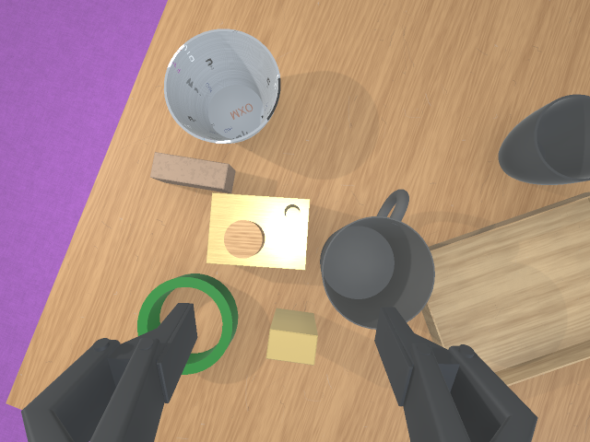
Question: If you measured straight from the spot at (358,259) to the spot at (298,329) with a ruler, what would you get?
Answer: 3.9 inches.

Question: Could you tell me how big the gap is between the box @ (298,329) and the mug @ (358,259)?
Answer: 1.1 inches.

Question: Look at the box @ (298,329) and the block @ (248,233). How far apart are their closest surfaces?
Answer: 1.9 inches.

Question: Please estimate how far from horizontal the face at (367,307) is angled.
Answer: 86°.

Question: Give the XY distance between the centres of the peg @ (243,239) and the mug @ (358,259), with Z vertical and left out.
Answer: 4.5 inches.

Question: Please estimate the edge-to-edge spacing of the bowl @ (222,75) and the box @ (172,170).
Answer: 0.7 inches.

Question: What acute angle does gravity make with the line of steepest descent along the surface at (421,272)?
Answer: 3°.

